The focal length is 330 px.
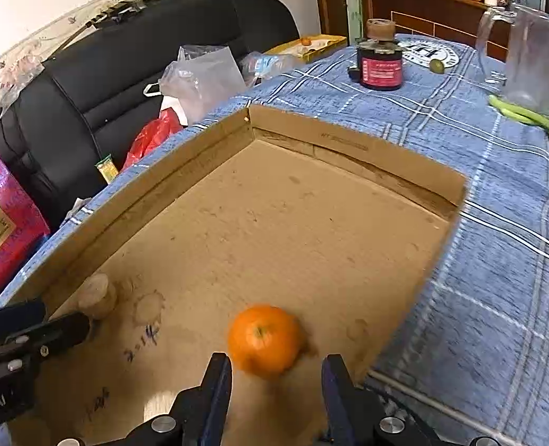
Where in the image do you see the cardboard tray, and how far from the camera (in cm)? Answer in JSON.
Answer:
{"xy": [184, 167], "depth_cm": 26.8}

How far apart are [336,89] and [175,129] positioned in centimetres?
46.4

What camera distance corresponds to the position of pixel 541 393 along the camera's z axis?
0.388 ft

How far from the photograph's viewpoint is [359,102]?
33.6cm

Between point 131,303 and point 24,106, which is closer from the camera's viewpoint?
point 131,303

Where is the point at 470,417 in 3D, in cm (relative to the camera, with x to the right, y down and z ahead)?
(10.3, 9.5, 12.2)

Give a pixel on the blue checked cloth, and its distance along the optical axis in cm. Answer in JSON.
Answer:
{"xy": [517, 293], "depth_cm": 16.5}

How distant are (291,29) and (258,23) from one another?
0.17m

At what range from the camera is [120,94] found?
0.89m

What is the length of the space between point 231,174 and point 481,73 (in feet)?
1.42

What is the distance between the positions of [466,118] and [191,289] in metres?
0.34

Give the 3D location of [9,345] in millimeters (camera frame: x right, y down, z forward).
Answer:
(-120, 48, 101)

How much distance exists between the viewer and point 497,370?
0.14 metres

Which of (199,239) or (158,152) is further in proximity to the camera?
(158,152)

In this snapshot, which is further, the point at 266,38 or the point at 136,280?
the point at 266,38

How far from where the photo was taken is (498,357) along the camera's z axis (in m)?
0.14

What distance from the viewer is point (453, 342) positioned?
15.3cm

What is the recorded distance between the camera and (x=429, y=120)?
30.8 cm

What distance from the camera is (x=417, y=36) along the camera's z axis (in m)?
0.52
